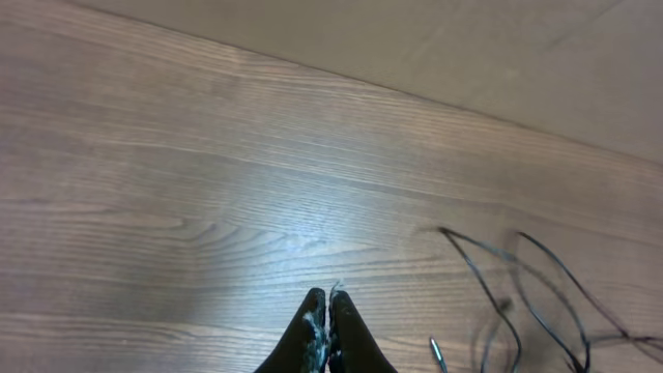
Operator: Point column 107, row 151 — depth in mm? Roughly is fine. Tell me briefly.
Robot: Roughly 411 millimetres from the viewpoint.
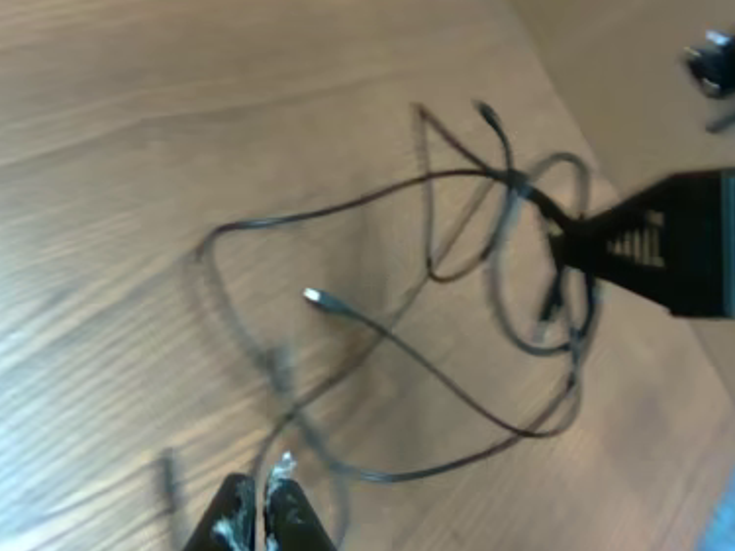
Operator: Point column 167, row 142 — depth in mm? Roughly is fine. Tell me briefly.
Robot: Roughly 490 millimetres from the viewpoint.
